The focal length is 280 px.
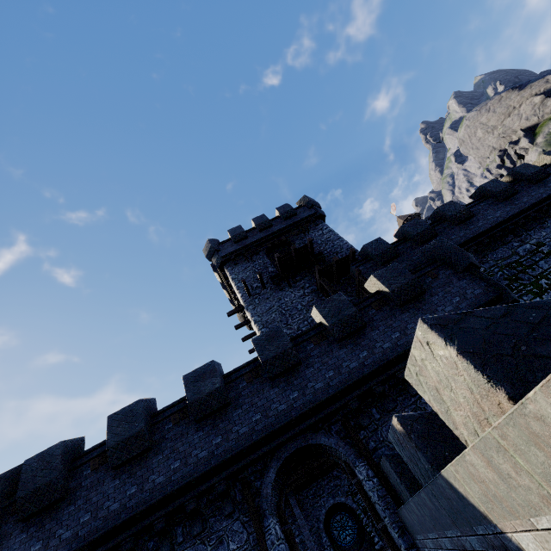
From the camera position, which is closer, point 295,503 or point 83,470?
point 83,470

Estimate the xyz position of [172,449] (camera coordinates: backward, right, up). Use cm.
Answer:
(-948, -354, -600)

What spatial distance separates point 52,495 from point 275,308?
1347cm

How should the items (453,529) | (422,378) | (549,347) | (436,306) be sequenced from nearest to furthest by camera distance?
(549,347), (422,378), (453,529), (436,306)

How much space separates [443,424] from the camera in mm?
4613

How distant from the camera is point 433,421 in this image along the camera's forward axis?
4.68 metres

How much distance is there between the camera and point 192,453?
30.4 ft

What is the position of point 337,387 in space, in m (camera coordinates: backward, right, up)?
(-9.73, 2.20, -3.97)

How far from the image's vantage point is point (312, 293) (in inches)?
766

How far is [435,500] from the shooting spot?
3.96m

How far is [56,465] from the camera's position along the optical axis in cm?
944

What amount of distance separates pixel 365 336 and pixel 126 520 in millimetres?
9831

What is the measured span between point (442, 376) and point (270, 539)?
8.05 meters

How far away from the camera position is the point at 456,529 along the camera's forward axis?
368cm

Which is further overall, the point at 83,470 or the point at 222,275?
the point at 222,275

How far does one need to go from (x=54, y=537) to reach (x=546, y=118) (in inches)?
4410

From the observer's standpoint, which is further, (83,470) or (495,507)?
(83,470)

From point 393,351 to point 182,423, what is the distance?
8.17 metres

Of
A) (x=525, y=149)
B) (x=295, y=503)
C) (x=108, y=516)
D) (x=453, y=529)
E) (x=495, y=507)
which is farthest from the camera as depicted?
(x=525, y=149)

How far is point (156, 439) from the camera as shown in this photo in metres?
9.84

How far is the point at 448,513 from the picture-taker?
3719 millimetres

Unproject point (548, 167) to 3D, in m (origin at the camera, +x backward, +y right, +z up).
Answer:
(-19.84, 19.69, 7.78)

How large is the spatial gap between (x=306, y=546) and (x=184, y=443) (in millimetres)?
18731
